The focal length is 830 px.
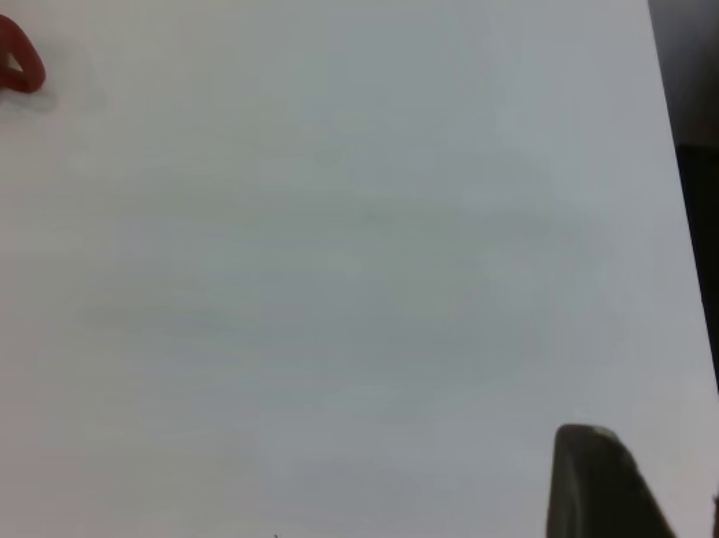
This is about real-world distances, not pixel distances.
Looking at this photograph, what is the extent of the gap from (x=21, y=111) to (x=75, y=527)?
27.6 cm

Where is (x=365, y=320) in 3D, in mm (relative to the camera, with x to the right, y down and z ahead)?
(4, 30, 491)

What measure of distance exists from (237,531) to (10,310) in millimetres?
184

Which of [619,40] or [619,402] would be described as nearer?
[619,402]

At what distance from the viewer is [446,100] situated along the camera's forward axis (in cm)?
57.3

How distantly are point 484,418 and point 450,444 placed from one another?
25mm

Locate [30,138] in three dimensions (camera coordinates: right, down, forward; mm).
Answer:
(-213, -85, 536)

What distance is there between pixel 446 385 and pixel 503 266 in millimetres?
88

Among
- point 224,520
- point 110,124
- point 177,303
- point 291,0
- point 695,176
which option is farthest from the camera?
point 695,176

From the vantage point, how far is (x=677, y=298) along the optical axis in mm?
511

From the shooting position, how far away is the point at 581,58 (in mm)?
599

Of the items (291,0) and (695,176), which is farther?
(695,176)

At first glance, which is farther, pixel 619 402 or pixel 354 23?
pixel 354 23

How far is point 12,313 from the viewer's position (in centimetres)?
47.9

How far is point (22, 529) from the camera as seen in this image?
0.425 metres

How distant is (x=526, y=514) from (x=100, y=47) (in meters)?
0.412

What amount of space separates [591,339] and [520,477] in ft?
0.314

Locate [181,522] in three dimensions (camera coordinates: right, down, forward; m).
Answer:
(-0.092, 0.131, 0.431)

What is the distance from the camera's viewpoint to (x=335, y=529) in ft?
1.426

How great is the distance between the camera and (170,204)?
520 mm

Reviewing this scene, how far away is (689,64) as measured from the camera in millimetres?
1042

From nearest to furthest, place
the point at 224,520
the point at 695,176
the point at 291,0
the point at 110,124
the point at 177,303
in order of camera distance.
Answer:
the point at 224,520 → the point at 177,303 → the point at 110,124 → the point at 291,0 → the point at 695,176

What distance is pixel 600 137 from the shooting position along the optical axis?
0.567 m
